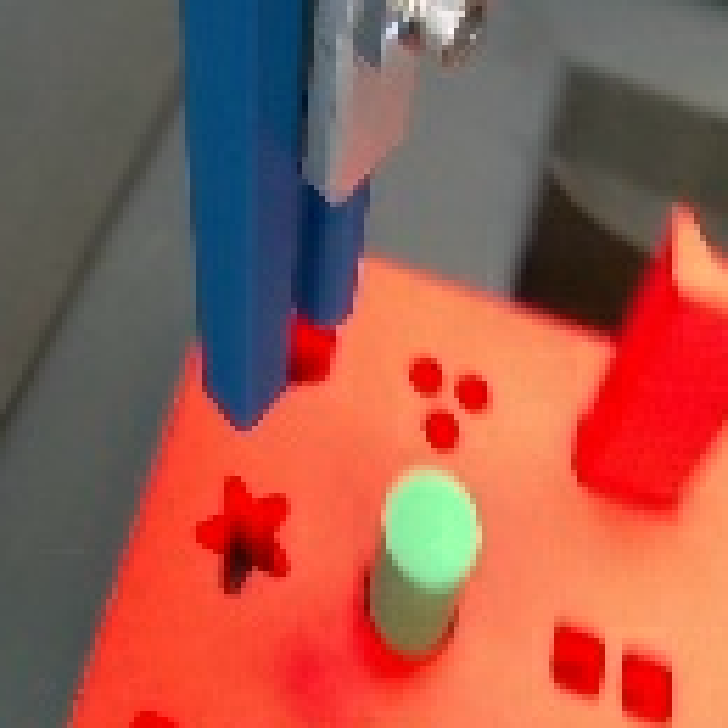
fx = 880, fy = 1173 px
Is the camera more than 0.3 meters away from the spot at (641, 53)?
yes

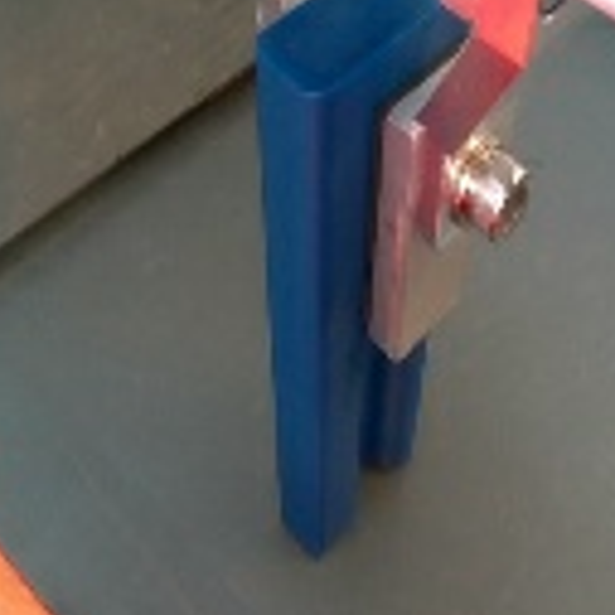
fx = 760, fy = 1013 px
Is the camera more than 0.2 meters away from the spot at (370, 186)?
no

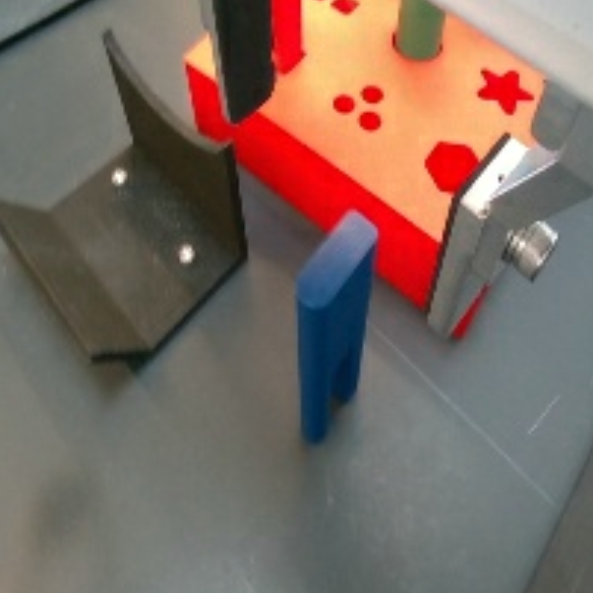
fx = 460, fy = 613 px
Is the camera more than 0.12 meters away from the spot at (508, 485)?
yes

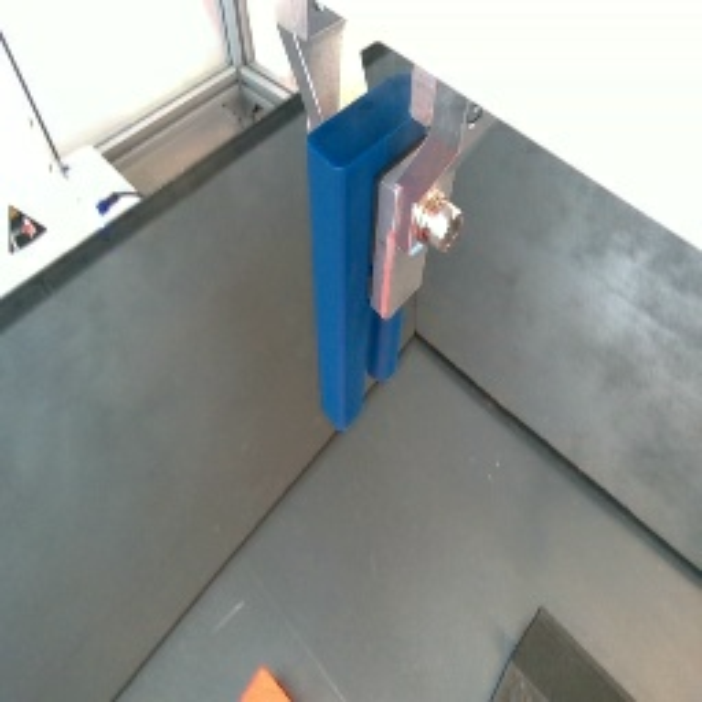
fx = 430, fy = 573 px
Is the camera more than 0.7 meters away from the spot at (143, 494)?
no

